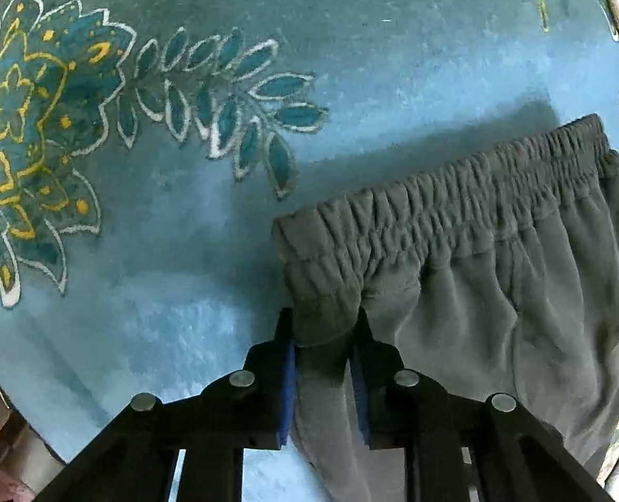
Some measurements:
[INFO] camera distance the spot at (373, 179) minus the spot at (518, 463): 109 millimeters
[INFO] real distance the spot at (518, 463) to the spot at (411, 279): 103 millimeters
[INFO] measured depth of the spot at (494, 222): 150 millimeters
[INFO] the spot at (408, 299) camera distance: 145 millimeters
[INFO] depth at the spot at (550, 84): 159 millimeters
